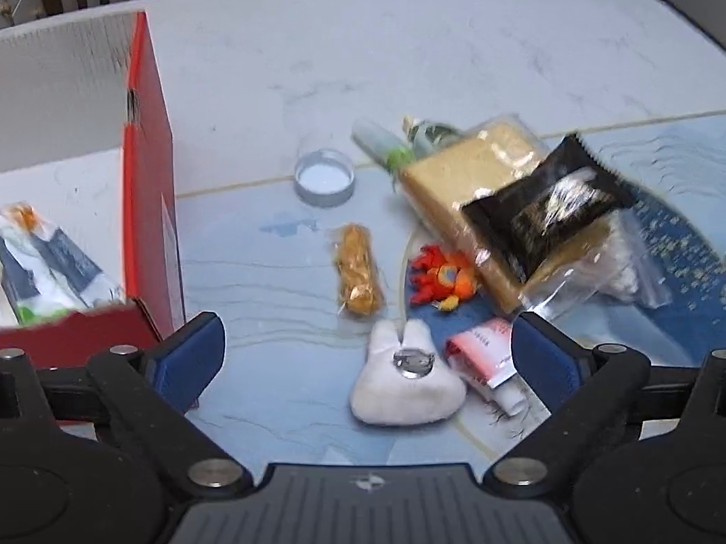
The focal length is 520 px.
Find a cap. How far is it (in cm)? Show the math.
Pixel: (324, 177)
Opposite edges: (293, 178), (355, 178)
Size in pixels = 355 − 293 = 62 px
Physical size ≈ 4.1 cm
Distance = focal length × physical size / size in pixels = 520 × 4.1 / 62 = 34.4 cm
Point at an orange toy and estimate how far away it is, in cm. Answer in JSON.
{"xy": [444, 278], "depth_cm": 28.2}
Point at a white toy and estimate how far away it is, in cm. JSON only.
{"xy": [406, 389], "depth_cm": 22.5}
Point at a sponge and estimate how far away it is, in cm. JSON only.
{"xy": [458, 171], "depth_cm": 30.2}
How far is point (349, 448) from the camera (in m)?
0.23
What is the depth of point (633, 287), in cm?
28.5
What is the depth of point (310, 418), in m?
0.24
